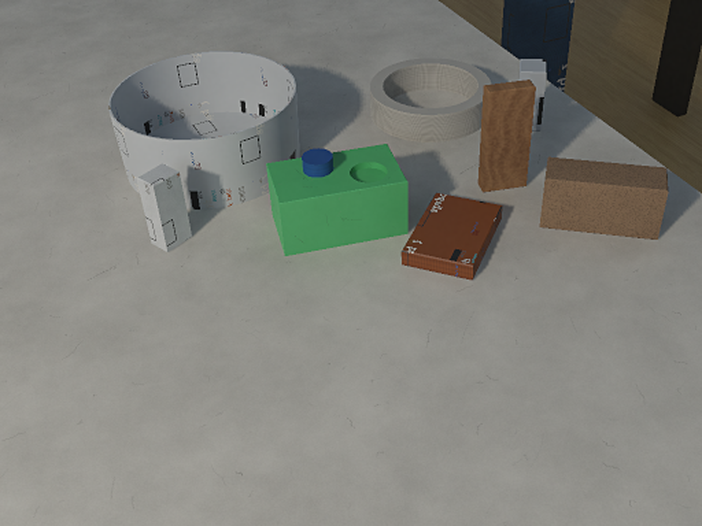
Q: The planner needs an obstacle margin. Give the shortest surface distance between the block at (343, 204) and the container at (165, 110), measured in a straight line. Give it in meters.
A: 0.023 meters.
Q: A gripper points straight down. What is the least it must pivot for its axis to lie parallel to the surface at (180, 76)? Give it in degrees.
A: 2 degrees.
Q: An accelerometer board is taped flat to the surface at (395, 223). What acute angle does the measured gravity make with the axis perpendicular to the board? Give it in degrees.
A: 90 degrees.
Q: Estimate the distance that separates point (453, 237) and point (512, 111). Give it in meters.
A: 0.097 meters.
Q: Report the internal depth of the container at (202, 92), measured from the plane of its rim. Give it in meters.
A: 0.052 meters.
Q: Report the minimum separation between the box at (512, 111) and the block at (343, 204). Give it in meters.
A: 0.064 meters.
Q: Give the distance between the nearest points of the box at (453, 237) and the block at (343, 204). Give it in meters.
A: 0.007 meters.
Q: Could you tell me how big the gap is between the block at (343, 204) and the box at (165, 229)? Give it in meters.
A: 0.057 meters.
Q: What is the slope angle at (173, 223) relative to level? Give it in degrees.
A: 90 degrees.
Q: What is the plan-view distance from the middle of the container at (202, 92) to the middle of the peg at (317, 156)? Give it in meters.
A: 0.120 meters.
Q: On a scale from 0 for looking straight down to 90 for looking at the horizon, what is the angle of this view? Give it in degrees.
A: 51 degrees.
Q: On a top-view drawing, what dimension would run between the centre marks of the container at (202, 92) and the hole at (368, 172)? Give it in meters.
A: 0.149 meters.
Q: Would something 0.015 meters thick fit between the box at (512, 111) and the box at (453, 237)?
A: Yes.
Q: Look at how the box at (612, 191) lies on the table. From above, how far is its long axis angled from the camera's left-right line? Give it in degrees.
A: 14 degrees.
